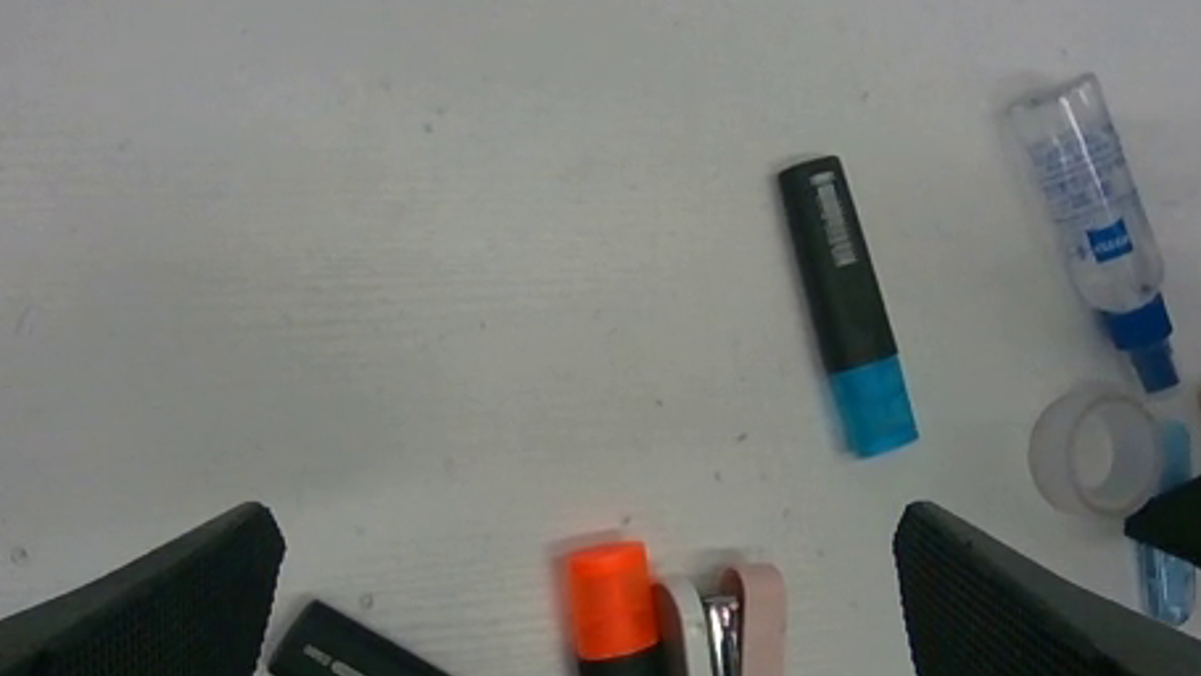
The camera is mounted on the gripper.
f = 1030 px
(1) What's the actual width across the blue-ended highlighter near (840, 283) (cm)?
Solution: About 2.5 cm.
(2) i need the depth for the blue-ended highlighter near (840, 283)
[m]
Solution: About 0.355 m.
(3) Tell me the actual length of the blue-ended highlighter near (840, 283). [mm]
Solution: About 103 mm.
